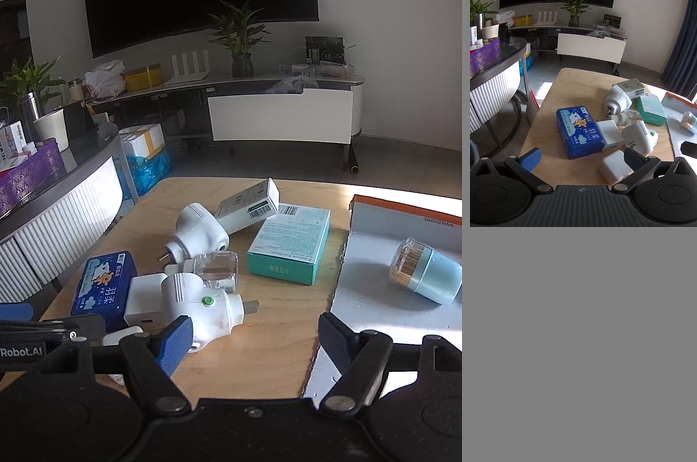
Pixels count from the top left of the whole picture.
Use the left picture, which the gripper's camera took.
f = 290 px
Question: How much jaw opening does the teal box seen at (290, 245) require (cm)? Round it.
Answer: around 7 centimeters

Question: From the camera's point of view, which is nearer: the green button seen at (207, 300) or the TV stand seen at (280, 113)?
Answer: the green button

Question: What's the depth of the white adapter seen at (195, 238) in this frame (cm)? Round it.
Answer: around 29 centimeters

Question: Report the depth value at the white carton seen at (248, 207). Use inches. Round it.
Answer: around 12 inches

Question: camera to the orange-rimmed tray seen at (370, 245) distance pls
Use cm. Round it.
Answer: around 31 centimeters

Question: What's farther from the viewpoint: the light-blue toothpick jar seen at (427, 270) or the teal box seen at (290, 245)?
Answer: the teal box

